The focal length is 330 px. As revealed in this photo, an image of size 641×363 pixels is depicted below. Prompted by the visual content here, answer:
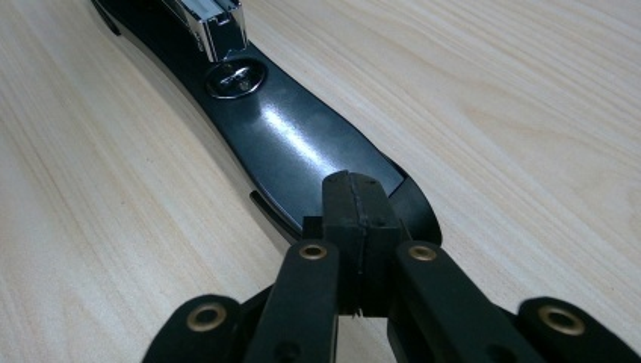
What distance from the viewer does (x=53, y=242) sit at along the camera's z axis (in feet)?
0.41

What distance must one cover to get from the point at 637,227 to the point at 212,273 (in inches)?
6.57

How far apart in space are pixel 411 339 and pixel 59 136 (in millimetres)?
166

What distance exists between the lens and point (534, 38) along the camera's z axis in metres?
0.18

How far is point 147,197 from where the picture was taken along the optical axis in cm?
13.3

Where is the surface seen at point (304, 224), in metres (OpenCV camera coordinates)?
(-0.004, 0.012, 0.088)

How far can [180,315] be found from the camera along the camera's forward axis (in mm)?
57

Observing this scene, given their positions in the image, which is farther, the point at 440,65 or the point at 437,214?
the point at 440,65

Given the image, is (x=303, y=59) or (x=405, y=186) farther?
(x=303, y=59)

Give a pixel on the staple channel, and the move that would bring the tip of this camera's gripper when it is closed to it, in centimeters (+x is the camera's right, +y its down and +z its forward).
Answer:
(212, 23), offset (-4.8, -6.4, 0.8)

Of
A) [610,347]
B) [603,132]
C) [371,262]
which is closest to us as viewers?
[610,347]

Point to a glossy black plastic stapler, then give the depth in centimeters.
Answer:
(303, 142), 12.8 centimeters

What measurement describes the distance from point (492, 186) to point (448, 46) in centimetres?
8.8

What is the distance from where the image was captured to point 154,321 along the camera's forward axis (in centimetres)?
11.1

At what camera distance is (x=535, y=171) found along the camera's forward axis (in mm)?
142

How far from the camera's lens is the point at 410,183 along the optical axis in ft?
0.39

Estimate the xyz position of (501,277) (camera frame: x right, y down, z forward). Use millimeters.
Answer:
(67, 35, 120)

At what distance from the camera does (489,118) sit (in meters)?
0.16

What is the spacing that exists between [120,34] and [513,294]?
0.738ft
